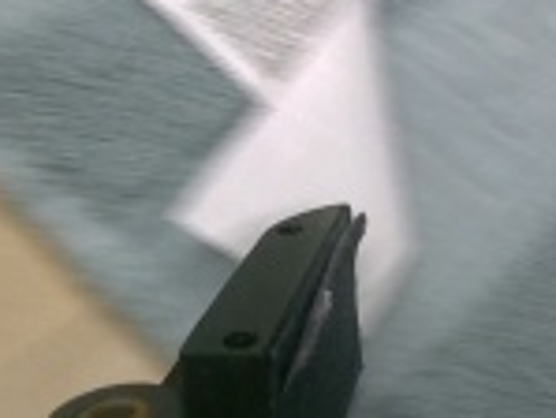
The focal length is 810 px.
Can you measure the white label seen at (278, 83) to pixel (240, 330)? -> Pixel (240, 330) lies at a distance from the white label seen at (278, 83) of about 0.06m.
how far is pixel (102, 154) from pixel (468, 367) in real life -> The 3D distance between pixel (468, 367) and pixel (102, 154) comes to 0.07m.
Distance of the white label seen at (278, 83) from camera < 0.27m? Return a boolean. -> true
Depth difference? pixel (20, 128) vs. pixel (483, 345). -> In this image, pixel (20, 128) is behind pixel (483, 345) by roughly 0.03m.
What's nearer the camera in this picture, pixel (468, 367) or pixel (102, 154)? -> Pixel (468, 367) and pixel (102, 154) differ in depth, and the closer of them is pixel (468, 367).
Estimate the distance that separates pixel (20, 128) and pixel (274, 390). -> Pixel (274, 390) lies at a distance from pixel (20, 128) of about 0.08m.
Pixel (240, 330) — depth? -> From the look of it, pixel (240, 330) is 0.07m from the camera.
From the camera, how far is pixel (274, 390)? -> From where the picture was taken, pixel (274, 390) is about 0.07m away.
